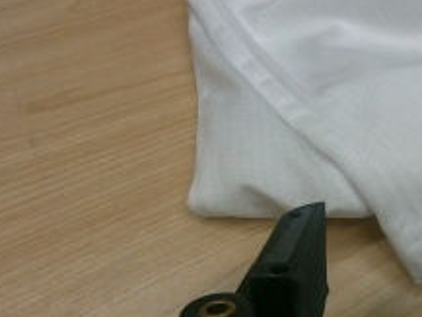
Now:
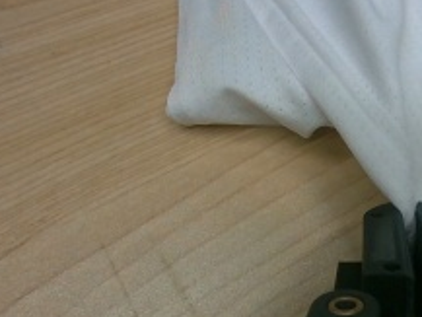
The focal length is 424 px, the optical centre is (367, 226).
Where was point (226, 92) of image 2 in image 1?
[243, 187]
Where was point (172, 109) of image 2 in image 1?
[192, 202]
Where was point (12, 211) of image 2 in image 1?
[41, 304]
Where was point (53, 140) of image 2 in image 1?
[82, 235]
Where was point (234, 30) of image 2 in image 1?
[252, 135]
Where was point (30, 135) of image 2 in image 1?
[60, 229]
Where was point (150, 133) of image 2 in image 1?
[172, 228]
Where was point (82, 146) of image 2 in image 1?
[109, 241]
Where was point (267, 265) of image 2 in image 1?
out of view
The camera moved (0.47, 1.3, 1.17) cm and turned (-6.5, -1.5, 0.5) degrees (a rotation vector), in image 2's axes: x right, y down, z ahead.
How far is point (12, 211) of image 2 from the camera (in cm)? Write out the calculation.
Same point in image 1: (41, 304)
Lens distortion: too large to triangulate
Depth: about 11.4 cm
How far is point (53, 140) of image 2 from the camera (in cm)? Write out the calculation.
Same point in image 1: (82, 235)
Lens distortion: too large to triangulate
Depth: about 12.4 cm
